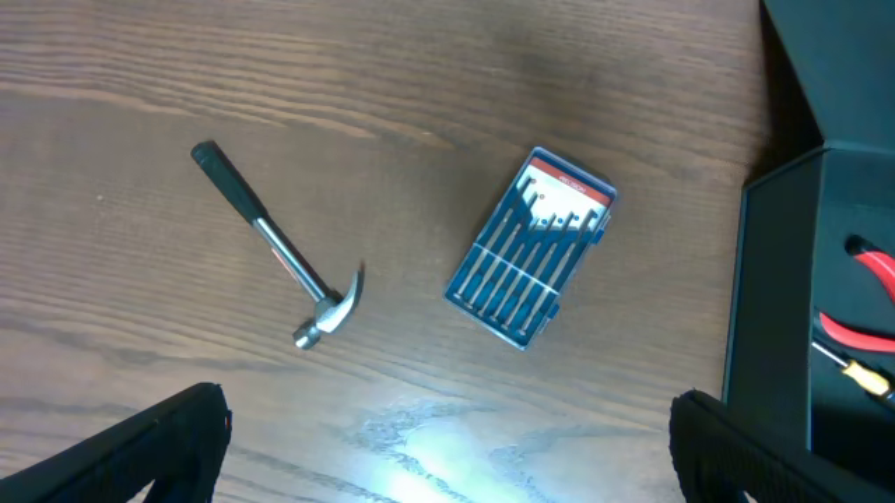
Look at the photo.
> The screwdriver at <871, 382>: left or right of the hand?
Right.
> Measured only along the gripper's pointing direction, how far away from the fingertips is the screwdriver at <871, 382>?
15 cm.
